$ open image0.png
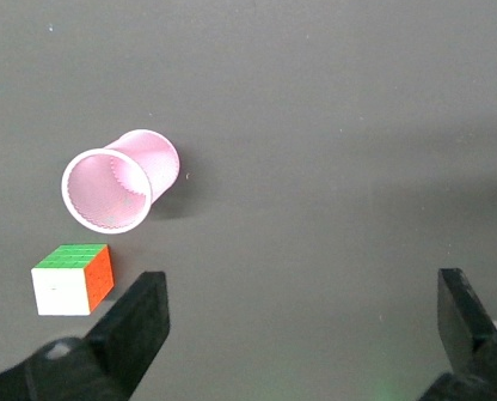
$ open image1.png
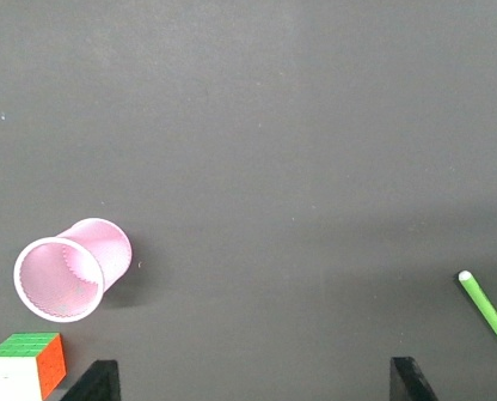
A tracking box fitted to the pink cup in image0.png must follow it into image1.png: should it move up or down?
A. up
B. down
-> B. down
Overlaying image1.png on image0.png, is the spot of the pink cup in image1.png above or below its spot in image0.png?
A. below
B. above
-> A. below
